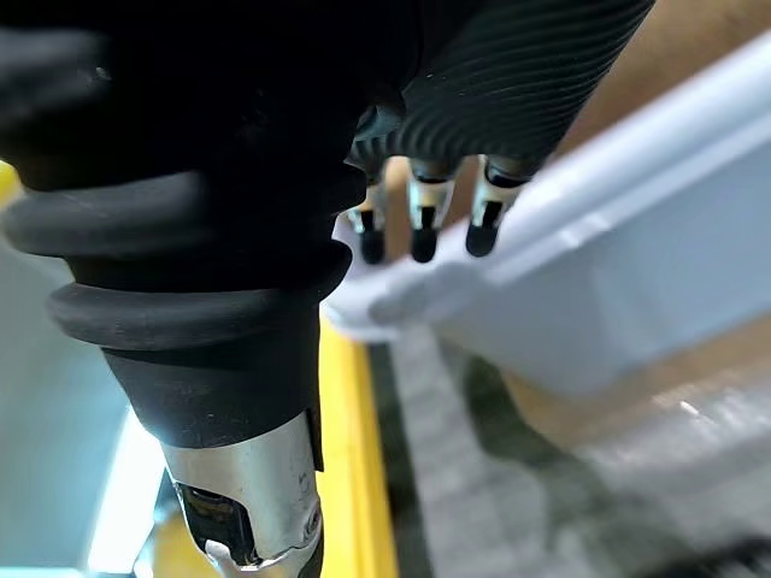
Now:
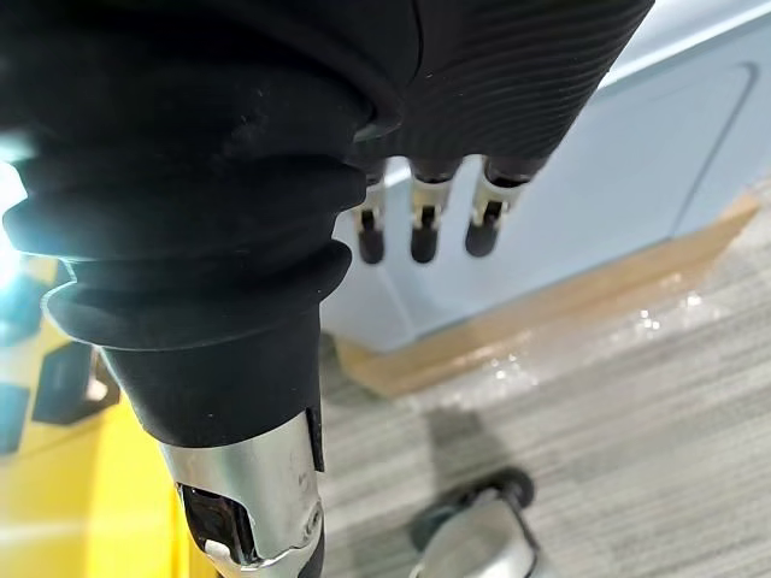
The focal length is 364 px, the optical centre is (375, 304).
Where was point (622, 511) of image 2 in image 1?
out of view
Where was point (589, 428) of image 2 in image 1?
out of view
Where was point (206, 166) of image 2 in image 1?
on the gripper
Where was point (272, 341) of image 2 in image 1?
on the gripper
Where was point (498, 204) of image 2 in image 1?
on the gripper
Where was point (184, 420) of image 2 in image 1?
on the gripper
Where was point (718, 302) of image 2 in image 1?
out of view
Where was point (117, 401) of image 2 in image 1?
hidden
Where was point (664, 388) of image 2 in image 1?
out of view
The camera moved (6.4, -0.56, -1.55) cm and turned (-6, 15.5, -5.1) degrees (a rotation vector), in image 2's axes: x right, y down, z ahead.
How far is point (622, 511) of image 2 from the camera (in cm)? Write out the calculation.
In image 1: out of view, so can't triangulate
Estimated depth ≈ 47.3 cm
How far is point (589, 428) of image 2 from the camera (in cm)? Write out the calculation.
In image 1: out of view, so can't triangulate
Estimated depth ≈ 51.0 cm
